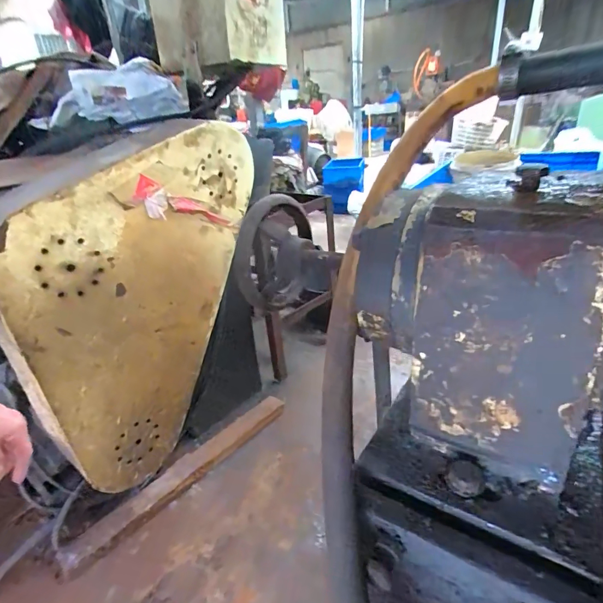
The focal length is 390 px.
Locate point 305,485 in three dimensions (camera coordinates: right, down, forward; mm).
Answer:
(12, 531, 1124)

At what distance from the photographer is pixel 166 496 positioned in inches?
41.96

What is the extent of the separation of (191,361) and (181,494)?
1.415 feet

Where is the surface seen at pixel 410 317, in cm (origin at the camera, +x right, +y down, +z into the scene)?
(7.4, 1.1, 26.5)

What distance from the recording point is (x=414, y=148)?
0.317m

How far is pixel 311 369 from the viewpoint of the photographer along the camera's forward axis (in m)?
1.701

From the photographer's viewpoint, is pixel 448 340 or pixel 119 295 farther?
pixel 119 295

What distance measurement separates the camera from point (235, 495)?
110.4 cm

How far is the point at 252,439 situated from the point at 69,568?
0.549 m

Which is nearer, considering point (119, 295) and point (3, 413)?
point (3, 413)

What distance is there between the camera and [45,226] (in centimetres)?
66.8

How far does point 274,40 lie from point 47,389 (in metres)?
1.046

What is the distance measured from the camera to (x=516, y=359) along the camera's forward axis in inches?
9.16

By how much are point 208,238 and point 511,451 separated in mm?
794

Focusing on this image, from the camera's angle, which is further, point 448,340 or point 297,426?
point 297,426

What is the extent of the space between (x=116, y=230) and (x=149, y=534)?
2.560ft

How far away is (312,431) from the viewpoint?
1294 millimetres

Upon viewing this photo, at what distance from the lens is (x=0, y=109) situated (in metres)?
1.211

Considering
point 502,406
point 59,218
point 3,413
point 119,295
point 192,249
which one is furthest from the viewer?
point 192,249

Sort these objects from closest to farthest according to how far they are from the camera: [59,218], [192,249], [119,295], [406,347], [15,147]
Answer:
[406,347] → [59,218] → [119,295] → [192,249] → [15,147]

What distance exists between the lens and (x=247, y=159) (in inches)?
37.66

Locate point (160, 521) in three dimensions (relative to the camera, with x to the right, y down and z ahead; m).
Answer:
(-0.379, 0.594, 1.051)

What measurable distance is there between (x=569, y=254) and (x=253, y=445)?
1.191 meters
